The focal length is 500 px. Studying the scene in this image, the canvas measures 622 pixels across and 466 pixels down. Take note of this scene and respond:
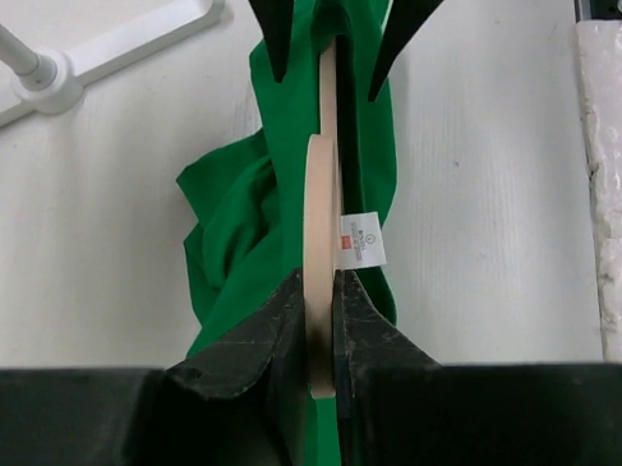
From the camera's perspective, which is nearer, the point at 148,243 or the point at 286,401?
the point at 286,401

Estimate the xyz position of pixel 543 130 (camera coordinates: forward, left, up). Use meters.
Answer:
(0.436, -0.210, 0.092)

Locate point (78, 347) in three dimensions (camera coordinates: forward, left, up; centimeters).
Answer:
(44.4, 20.0, -9.9)

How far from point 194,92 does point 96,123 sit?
0.099 meters

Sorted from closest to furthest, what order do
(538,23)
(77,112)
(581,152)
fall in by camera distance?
(581,152) < (538,23) < (77,112)

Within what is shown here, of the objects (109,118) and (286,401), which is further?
(109,118)

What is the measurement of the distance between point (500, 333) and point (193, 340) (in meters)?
0.257

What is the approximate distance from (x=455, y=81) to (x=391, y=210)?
0.455 feet

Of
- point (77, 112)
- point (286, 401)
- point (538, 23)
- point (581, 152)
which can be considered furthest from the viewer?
point (77, 112)

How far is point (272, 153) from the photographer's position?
0.391 metres

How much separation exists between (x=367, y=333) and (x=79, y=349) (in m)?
0.416

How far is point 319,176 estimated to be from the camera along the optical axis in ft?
0.451

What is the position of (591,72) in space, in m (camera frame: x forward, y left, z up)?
(0.439, -0.258, 0.148)

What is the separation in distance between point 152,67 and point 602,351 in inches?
18.95

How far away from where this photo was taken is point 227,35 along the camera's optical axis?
1.620 ft

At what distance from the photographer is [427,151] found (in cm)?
44.5

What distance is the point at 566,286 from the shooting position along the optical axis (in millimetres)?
405

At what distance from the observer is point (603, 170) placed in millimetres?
419

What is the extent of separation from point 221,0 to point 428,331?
365mm

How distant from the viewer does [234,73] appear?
484 millimetres

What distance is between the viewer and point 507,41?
0.459 m

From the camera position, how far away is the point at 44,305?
455 millimetres
